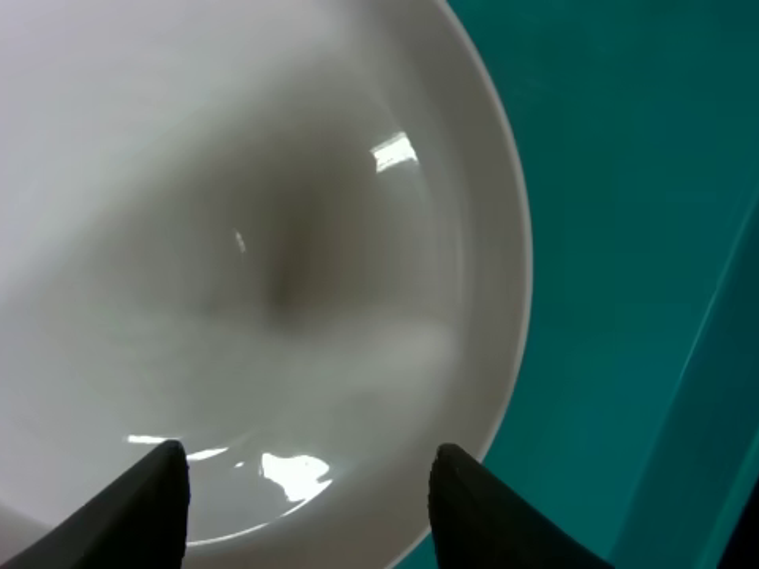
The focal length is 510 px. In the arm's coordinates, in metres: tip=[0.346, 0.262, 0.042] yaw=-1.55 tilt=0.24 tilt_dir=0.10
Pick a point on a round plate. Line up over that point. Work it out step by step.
Round plate: at (169, 236)
Spot straight below the gripper: (310, 385)
Offset right in the image ~ -0.036 m
Offset up in the image ~ 0.039 m
Image right, in the arm's axes = (cos(yaw), sin(yaw)) = (cos(-1.55), sin(-1.55)) = (0.021, -1.000)
Image up, in the arm's axes = (-sin(yaw), cos(yaw)) = (1.000, 0.021)
Move = offset right * image right + offset up * image up = -0.036 * (0.021, -1.000) + 0.039 * (1.000, 0.021) = (0.038, 0.037) m
New position = tip + move = (0.346, 0.262) + (0.038, 0.037) = (0.384, 0.299) m
Length of the move = sqrt(0.038**2 + 0.037**2) = 0.053 m
Lined up already (within 0.02 m)? 0.053 >= 0.02, so no
